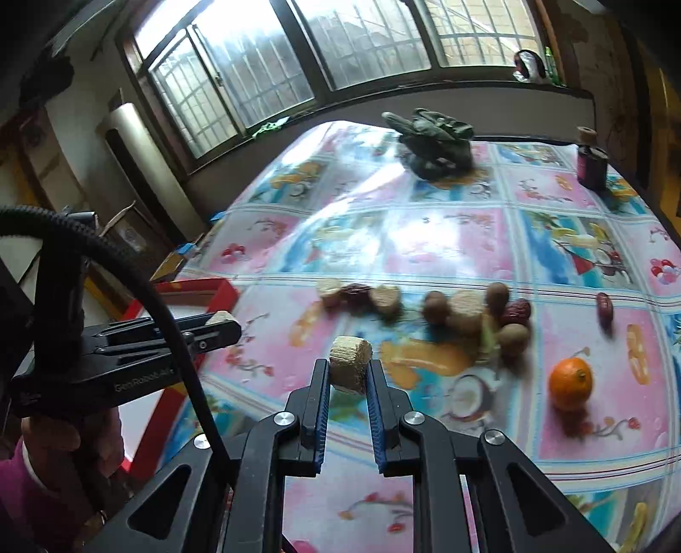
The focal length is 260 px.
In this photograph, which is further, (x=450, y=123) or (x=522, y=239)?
(x=450, y=123)

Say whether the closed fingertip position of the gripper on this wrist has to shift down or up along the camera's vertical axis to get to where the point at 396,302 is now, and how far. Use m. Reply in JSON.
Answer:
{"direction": "up", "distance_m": 0.036}

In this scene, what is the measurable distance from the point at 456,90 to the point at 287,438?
1337mm

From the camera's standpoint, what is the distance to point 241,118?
4.484 ft

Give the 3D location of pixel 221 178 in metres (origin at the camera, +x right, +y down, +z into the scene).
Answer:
(-0.873, -0.892, 1.601)

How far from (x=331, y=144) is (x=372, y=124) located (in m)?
0.83

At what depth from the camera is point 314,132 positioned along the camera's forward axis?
521mm

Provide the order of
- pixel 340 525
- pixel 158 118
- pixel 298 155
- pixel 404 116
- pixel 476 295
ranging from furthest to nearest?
pixel 158 118, pixel 404 116, pixel 298 155, pixel 476 295, pixel 340 525

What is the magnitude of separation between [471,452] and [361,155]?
522mm

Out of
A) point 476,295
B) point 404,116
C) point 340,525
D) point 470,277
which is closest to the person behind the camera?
point 340,525

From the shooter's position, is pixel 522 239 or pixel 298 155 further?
pixel 298 155

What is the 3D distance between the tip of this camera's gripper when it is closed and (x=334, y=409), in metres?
0.07

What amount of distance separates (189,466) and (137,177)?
2108 mm

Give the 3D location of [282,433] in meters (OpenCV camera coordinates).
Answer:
(-0.018, 0.040, 0.072)

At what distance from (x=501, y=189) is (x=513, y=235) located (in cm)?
11.6

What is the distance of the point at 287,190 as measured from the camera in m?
0.44

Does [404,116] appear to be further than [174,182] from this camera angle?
No

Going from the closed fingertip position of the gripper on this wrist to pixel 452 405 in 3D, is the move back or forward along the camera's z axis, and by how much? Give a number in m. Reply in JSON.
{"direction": "forward", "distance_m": 0.024}

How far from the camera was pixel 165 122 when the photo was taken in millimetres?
1364

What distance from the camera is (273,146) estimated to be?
1325 mm

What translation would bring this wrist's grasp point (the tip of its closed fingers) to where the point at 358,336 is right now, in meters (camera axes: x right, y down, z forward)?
(0.012, -0.008, 0.089)

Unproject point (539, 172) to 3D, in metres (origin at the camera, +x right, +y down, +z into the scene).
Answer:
(0.318, -0.210, 0.297)

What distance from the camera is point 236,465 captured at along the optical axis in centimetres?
6.2

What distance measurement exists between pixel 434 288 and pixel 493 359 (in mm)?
86

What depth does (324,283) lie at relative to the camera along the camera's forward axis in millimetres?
257

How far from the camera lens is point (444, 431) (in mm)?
70

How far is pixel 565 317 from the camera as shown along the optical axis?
153mm
